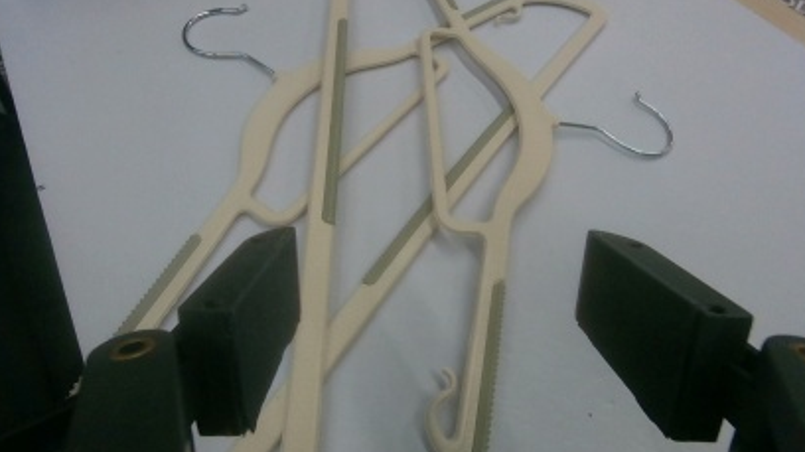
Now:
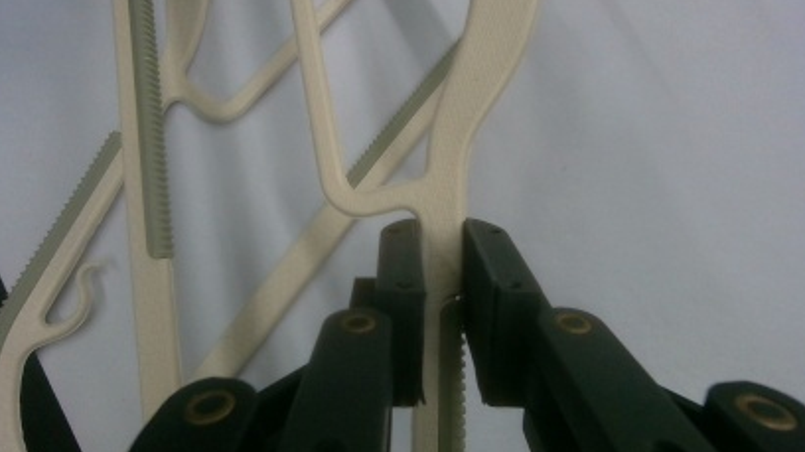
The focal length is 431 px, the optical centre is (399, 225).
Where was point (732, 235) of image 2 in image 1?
hidden
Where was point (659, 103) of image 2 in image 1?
[613, 205]
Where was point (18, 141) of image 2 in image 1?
[116, 245]
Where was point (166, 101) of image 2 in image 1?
[233, 214]
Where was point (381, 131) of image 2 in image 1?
[401, 230]
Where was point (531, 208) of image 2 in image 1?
[528, 284]
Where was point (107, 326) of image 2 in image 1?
hidden
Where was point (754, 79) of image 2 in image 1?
[679, 187]
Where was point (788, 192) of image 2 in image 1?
[733, 265]
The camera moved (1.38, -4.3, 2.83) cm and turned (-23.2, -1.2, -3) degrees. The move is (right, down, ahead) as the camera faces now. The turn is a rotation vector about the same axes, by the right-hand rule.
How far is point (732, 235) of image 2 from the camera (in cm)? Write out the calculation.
Same point in image 1: hidden, so can't triangulate
Depth by eye ≈ 17.1 cm
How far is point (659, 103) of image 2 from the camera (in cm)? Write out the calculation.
Same point in image 1: (613, 205)
Lens distortion: small
Corrected for the turn = (613, 205) rotated by (23.2, 1.2, 3) degrees = (653, 28)
Shift in y = 28 − 103 = -75 px
Pixels from centre = 28 − 225 = -197 px
Depth = (focal length × move down − pixels from centre × move ahead) / shift = (431 × (-4.3) − (-197) × 2.83) / (-75) = (-1853.3 − (-557.51)) / (-75) = -1295.79 / (-75) = 17.3 cm
